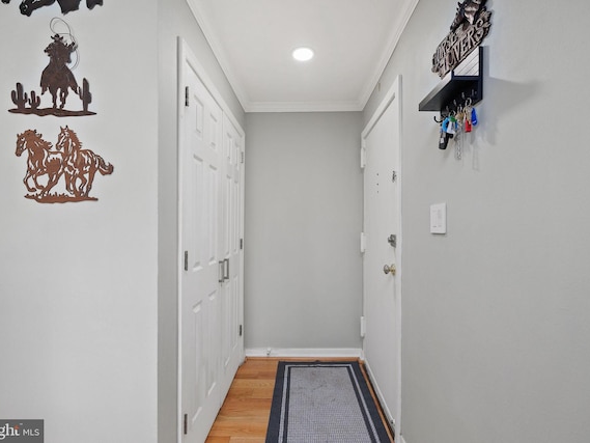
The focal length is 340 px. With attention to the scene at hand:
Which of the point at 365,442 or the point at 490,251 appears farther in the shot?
the point at 365,442

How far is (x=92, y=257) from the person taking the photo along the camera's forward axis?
1334mm

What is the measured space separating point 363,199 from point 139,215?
2.16 m

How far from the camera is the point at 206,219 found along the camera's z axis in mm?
1990

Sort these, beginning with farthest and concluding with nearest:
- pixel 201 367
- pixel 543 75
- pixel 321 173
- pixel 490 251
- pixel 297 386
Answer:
1. pixel 321 173
2. pixel 297 386
3. pixel 201 367
4. pixel 490 251
5. pixel 543 75

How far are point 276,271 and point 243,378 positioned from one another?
3.06ft

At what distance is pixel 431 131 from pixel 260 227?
6.54 ft

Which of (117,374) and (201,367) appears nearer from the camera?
(117,374)

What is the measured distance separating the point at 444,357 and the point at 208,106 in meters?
1.77

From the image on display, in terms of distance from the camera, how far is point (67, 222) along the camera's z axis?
4.39 ft

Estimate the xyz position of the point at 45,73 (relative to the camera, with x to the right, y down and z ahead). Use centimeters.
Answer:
(-96, -57, 133)

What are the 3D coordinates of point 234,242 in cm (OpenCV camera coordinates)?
(-49, 17, 280)

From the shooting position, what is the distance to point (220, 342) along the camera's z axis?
7.54 feet

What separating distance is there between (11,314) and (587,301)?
1833 mm

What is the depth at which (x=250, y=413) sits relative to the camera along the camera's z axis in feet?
7.31

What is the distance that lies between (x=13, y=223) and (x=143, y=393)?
83cm

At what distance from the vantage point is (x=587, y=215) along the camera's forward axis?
0.67 metres

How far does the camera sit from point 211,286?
2.06 metres

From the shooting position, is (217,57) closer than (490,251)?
No

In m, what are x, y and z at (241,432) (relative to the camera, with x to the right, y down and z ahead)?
(-0.32, 1.25, 2.03)

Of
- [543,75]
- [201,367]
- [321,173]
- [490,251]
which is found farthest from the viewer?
[321,173]

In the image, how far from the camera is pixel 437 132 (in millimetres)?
1406

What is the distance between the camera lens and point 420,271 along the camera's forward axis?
5.20 ft
